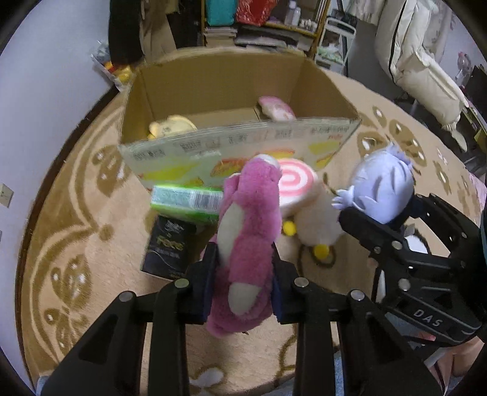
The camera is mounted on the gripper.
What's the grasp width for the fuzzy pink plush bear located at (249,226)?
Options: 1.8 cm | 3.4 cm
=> 3.4 cm
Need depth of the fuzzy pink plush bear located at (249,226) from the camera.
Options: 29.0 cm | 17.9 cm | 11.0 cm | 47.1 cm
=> 11.0 cm
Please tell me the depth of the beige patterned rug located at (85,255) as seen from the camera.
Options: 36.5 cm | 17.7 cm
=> 17.7 cm
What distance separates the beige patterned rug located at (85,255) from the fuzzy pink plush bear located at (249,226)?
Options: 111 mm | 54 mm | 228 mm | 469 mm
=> 228 mm
